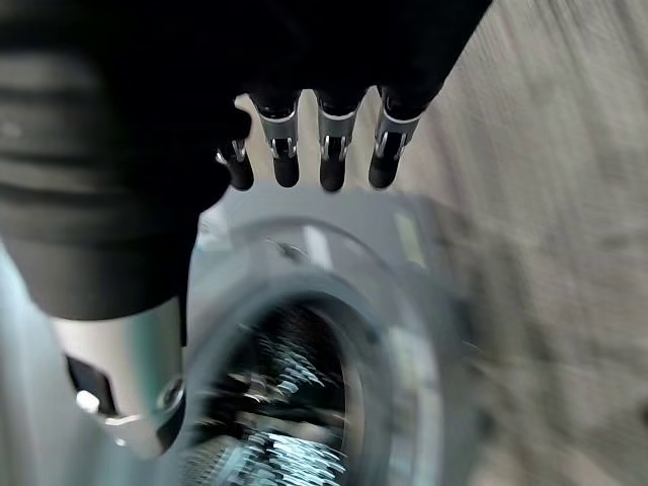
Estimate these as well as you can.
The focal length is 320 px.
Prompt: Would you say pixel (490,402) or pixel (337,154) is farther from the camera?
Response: pixel (490,402)

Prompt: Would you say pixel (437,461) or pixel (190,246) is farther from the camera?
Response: pixel (437,461)

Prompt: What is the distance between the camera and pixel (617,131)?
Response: 462mm

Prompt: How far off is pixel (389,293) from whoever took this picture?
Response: 450mm

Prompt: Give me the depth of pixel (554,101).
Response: 504mm

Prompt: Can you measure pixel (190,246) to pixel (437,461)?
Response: 525mm

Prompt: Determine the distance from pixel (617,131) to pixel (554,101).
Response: 97mm

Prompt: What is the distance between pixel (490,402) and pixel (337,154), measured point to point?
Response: 653mm

